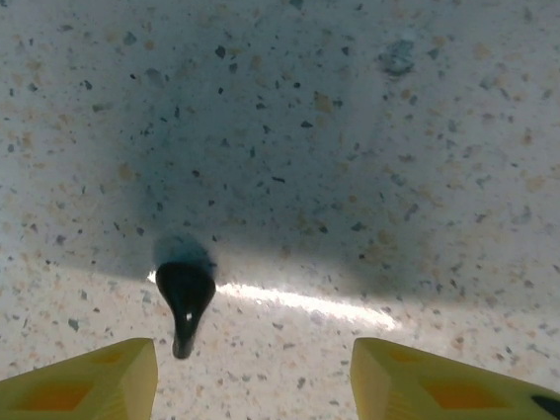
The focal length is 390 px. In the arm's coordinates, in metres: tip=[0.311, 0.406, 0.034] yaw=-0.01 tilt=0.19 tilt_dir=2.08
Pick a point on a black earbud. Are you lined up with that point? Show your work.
Black earbud: at (185, 294)
Spot straight below the gripper: (259, 313)
Error right in the image ≈ -0.018 m
Error up in the image ≈ 0.011 m
Image right, in the arm's axes = (cos(yaw), sin(yaw)) = (cos(-0.01), sin(-0.01)) = (1.000, -0.010)
Image up, in the arm's axes = (-sin(yaw), cos(yaw)) = (0.010, 1.000)
Move = error right * image right + error up * image up = -0.018 * (1.000, -0.010) + 0.011 * (0.010, 1.000) = (-0.018, 0.011) m
Target = tip + move = (0.311, 0.406) + (-0.018, 0.011) = (0.293, 0.417) m
Length of the move = sqrt((-0.018)^2 + 0.011^2) = 0.021 m
Lined up (within 0.02 m)? 0.021 >= 0.02, so no
